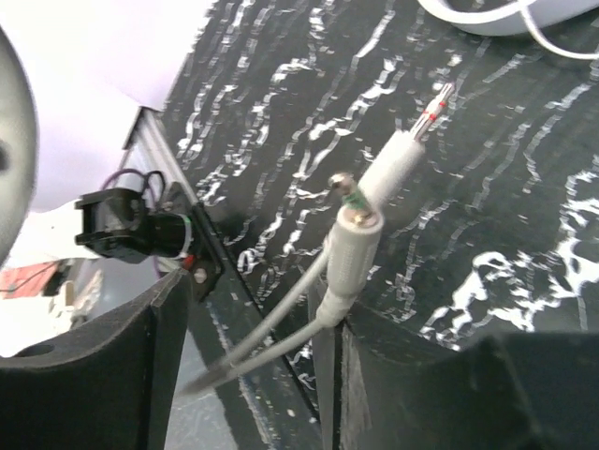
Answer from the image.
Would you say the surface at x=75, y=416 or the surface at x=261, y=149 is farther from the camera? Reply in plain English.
That would be the surface at x=261, y=149.
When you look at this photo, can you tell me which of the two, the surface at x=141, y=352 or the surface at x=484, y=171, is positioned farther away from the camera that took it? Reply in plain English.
The more distant is the surface at x=484, y=171.
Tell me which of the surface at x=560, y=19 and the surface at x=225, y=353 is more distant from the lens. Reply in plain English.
The surface at x=225, y=353 lies farther out.
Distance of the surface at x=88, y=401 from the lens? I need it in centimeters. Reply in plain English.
About 5.9 cm from the camera.
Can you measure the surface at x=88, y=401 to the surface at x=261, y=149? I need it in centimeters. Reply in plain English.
My estimate is 44.8 cm.
